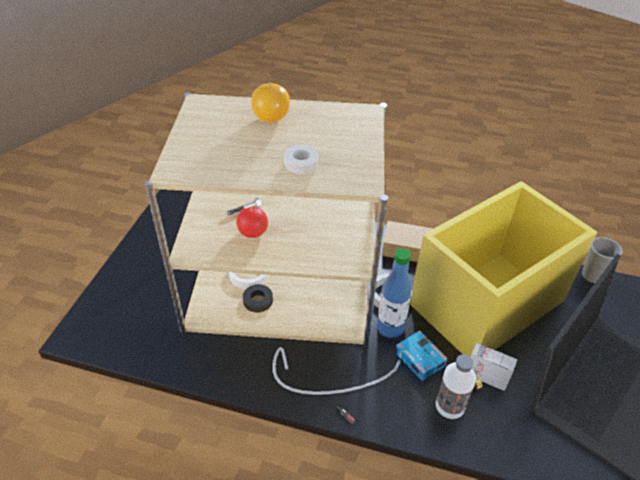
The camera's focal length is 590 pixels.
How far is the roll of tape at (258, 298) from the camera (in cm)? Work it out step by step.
Physical span: about 6.7 cm
Edge pixels: (242, 298), (272, 298)
Span in pixels = 272 - 242 = 30 px
Distance = focal length * physical span / span in pixels = 590 * 6.7 / 30 = 131.8 cm
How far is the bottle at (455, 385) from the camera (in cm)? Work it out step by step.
Physical span: about 5.5 cm
Edge pixels: (442, 381), (471, 391)
Span in pixels = sqrt((471 - 442)^2 + (391 - 381)^2) = 31 px
Distance = focal length * physical span / span in pixels = 590 * 5.5 / 31 = 104.7 cm
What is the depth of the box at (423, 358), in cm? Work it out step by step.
Physical span: about 8.9 cm
Edge pixels: (405, 340), (436, 371)
Span in pixels = sqrt((436 - 405)^2 + (371 - 340)^2) = 44 px
Distance = focal length * physical span / span in pixels = 590 * 8.9 / 44 = 119.3 cm
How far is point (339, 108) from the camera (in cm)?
117.6
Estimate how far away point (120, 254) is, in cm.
145.0
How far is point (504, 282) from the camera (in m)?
1.406
